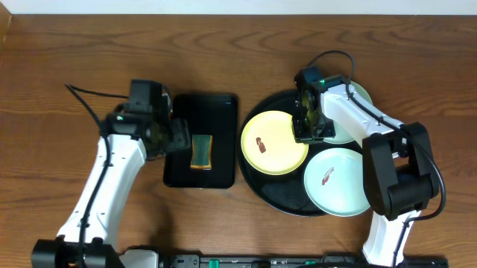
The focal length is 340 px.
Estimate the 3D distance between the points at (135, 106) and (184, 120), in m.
0.157
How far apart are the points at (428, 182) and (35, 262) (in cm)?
53.8
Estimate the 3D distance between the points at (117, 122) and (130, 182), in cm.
10.1
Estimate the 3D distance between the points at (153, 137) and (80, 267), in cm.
22.6
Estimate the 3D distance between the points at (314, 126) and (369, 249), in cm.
28.5
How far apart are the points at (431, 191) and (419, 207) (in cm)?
3.7
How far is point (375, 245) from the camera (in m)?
0.635
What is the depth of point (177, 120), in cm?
72.8
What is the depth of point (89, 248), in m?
0.407
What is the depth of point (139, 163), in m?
0.548
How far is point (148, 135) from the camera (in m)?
0.560
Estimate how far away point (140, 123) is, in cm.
54.9
